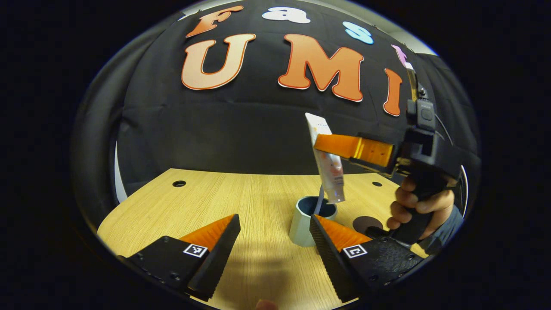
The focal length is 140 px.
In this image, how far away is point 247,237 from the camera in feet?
0.814

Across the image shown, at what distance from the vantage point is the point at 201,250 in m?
0.061

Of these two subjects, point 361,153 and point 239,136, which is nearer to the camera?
point 361,153

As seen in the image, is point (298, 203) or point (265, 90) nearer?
point (298, 203)

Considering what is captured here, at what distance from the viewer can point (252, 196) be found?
41.2 centimetres

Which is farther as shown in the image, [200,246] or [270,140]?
[270,140]

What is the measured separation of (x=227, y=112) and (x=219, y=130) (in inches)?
3.24

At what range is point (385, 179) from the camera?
57.9 centimetres

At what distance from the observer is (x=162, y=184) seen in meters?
0.390

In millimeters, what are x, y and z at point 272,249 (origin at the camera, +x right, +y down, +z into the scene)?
(-3, 208, 220)

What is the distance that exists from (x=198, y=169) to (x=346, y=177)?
2.289 feet

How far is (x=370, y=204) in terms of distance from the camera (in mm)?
370

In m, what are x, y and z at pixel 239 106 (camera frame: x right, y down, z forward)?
(-0.128, -0.216, 0.458)

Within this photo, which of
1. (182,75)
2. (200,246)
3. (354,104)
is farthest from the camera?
(354,104)

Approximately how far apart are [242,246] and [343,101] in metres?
0.657

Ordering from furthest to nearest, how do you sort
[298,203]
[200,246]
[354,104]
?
[354,104] > [298,203] > [200,246]

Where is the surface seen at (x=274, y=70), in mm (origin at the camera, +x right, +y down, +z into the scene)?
(1, -368, 412)

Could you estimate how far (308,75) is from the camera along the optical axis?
431 millimetres

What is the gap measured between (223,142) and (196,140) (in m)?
0.117

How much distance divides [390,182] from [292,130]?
2.033 feet

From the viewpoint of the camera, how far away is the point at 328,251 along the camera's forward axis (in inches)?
3.02

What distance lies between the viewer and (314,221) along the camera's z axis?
4.99 inches

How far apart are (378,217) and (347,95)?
54.6 cm
